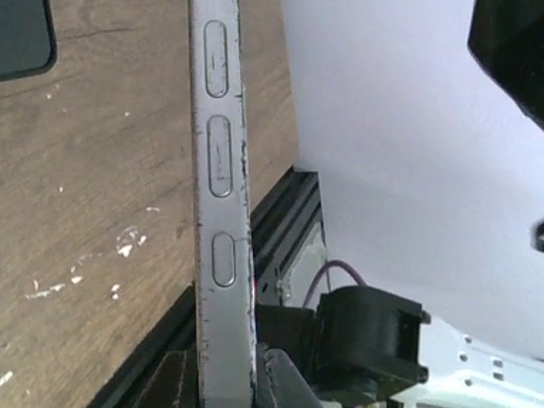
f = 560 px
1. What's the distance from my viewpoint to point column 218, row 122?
8.0 cm
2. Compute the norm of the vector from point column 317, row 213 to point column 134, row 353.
43.9 cm
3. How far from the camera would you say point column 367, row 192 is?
75.5 cm
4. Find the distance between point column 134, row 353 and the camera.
35.9 cm
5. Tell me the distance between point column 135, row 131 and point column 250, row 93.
21.1 cm
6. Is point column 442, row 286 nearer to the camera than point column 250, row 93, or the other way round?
point column 250, row 93
